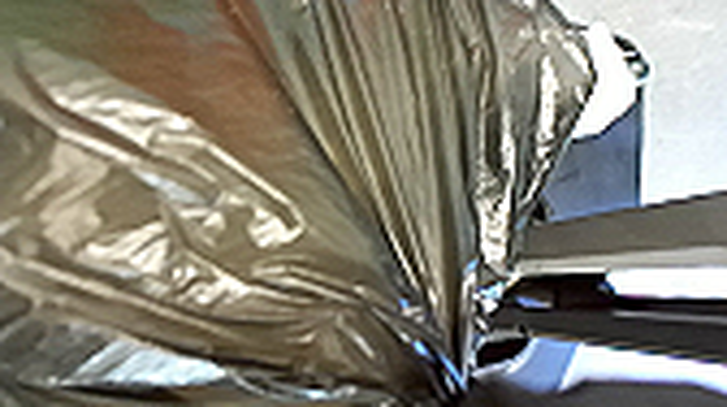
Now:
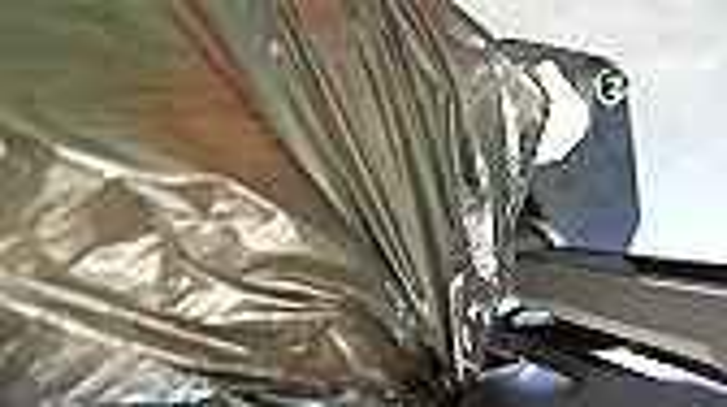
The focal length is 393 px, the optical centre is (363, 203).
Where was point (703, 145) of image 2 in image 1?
[701, 124]
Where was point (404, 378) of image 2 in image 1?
moved
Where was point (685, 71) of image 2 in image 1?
[696, 46]
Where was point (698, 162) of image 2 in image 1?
[694, 142]
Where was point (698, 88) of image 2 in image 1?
[706, 65]
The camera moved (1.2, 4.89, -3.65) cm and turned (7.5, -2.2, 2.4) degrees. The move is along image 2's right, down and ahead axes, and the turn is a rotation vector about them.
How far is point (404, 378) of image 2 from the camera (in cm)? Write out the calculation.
Match in image 1: it moved, so can't triangulate
Depth by eye ≈ 13.5 cm
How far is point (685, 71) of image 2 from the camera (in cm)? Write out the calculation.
Match in image 1: (696, 46)
Lens distortion: small
Corrected for the turn = (696, 46) rotated by (-7.5, 2.2, -2.4) degrees = (701, 85)
Disparity in x = 701 - 685 = 16 px
Pixels from centre = 701 - 363 = 338 px
Depth = (focal length · move right - pixels from centre · move ahead) / disparity = (393 · 1.2 - 338 · (-3.65)) / 16 = (471.6 - (-1233.7)) / 16 = 1705.3 / 16 = 106.6 cm
